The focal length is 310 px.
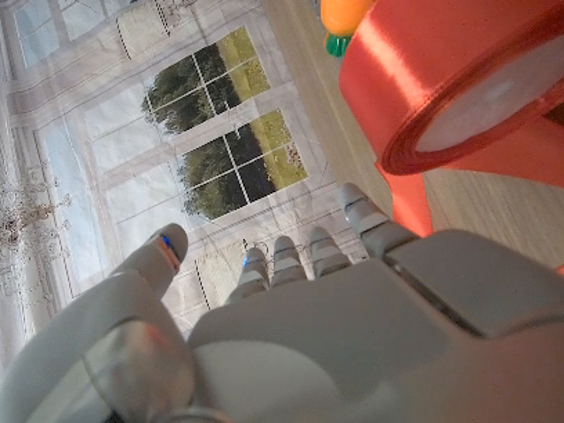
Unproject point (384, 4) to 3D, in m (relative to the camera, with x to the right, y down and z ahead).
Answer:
(0.035, -0.068, 0.119)

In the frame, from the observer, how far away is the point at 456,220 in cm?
27.7

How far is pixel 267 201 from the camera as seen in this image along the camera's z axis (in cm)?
61.8

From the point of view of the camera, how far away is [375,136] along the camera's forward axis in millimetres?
138

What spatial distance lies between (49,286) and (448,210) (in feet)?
2.380

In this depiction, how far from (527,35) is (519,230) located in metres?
0.148

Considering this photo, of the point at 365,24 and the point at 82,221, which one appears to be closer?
the point at 365,24

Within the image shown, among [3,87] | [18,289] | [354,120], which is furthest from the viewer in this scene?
[3,87]

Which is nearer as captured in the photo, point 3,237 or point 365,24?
point 365,24

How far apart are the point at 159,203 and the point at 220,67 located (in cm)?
30.4

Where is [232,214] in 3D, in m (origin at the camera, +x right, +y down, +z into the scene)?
(-0.102, 0.006, 0.614)

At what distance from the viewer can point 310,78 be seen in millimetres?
515

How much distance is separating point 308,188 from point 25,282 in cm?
64.3

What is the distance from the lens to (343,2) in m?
0.251

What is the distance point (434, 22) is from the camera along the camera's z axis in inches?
4.26

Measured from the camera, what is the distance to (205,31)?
0.668m

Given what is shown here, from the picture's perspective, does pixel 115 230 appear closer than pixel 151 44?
Yes

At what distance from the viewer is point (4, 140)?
0.638 metres

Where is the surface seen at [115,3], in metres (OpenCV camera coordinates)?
(-0.408, -0.472, 0.685)

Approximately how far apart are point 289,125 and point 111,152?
15.63 inches

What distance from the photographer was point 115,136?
0.637 m

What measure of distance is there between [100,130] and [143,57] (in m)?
0.186

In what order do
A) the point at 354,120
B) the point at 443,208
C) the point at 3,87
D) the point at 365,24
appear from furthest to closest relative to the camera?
the point at 3,87
the point at 354,120
the point at 443,208
the point at 365,24
